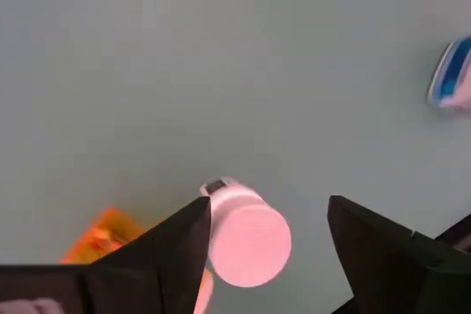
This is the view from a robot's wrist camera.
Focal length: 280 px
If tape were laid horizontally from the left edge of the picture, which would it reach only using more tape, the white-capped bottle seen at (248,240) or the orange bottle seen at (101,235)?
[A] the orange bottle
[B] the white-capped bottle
[B] the white-capped bottle
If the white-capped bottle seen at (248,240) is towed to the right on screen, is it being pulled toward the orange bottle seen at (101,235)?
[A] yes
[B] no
[B] no
